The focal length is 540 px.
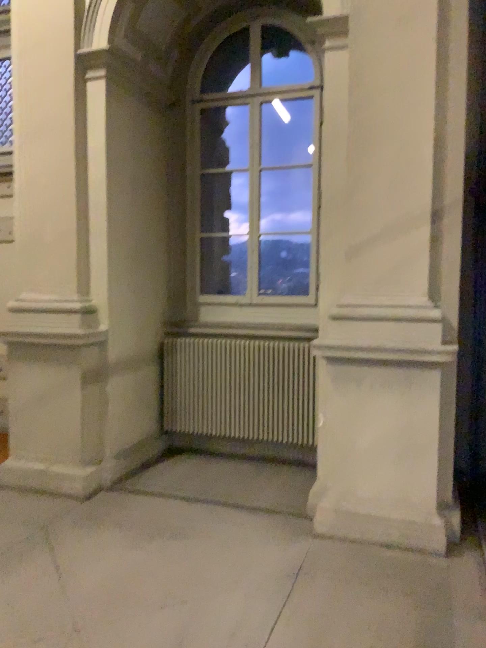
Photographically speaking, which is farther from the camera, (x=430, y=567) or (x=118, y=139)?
(x=118, y=139)

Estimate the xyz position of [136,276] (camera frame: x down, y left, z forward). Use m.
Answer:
(-0.37, 0.95, 4.87)

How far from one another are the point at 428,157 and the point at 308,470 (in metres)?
2.71

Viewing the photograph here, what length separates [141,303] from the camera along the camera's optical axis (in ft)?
16.3

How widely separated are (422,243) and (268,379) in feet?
6.31

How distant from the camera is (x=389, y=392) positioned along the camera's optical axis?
348 cm

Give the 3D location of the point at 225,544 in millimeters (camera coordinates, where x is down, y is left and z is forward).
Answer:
(1493, 109, 3543)

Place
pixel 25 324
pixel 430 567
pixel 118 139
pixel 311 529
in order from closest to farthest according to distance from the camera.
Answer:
pixel 430 567
pixel 311 529
pixel 25 324
pixel 118 139

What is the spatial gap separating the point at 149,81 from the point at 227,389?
9.29 feet

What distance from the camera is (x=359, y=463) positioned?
11.7ft

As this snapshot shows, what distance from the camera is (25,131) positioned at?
4348 mm

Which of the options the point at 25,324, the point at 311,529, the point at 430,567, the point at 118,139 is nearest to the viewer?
the point at 430,567

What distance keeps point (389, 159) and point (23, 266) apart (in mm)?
3029

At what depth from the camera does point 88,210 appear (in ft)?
14.3

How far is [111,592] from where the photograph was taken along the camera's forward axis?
2971 millimetres

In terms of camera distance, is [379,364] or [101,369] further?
[101,369]

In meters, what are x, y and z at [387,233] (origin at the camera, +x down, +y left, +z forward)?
(-0.55, -0.95, 3.52)

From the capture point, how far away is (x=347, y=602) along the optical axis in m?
2.91

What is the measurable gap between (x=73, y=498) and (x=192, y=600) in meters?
1.71

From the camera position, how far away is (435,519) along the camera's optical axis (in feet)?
11.4

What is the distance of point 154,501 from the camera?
13.9 feet

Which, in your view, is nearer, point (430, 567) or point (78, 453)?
point (430, 567)

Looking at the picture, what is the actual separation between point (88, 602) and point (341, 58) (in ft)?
12.1
